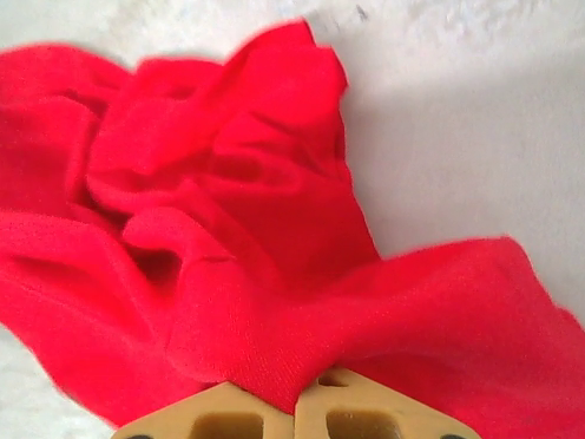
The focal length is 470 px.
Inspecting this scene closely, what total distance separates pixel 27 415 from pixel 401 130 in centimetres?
37.0

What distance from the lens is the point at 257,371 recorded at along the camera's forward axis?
3.10 inches

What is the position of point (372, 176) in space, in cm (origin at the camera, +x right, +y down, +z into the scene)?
(4.6, -2.5, 27.1)

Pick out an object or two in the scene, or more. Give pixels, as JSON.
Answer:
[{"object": "t-shirt", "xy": [215, 253]}]

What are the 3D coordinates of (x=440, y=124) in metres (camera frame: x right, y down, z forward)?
(0.082, -0.053, 0.256)

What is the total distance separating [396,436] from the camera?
6.9 cm

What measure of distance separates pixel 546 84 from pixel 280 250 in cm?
16.0

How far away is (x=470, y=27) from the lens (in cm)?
25.6

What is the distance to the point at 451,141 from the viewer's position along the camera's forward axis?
25.2 centimetres

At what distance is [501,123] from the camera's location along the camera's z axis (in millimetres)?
241

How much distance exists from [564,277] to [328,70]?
167mm

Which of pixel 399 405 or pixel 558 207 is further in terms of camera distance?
pixel 558 207

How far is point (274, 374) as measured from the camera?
8.1cm

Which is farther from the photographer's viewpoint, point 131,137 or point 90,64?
point 90,64

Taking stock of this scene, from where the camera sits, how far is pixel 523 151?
0.768ft

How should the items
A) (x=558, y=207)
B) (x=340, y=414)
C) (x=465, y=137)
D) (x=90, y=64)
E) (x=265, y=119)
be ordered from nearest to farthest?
(x=340, y=414) < (x=558, y=207) < (x=465, y=137) < (x=265, y=119) < (x=90, y=64)

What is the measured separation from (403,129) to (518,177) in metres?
0.07

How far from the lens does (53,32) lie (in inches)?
17.55
